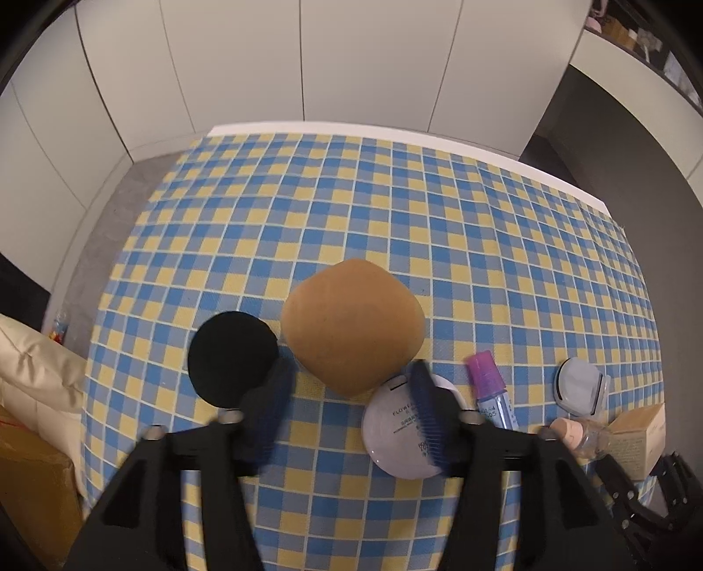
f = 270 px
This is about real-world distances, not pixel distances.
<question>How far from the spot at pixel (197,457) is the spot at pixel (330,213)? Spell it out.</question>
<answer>seven inches</answer>
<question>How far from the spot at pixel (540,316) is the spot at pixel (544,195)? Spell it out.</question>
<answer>six inches</answer>
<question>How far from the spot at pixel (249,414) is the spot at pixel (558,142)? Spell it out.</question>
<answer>seventy-nine inches</answer>
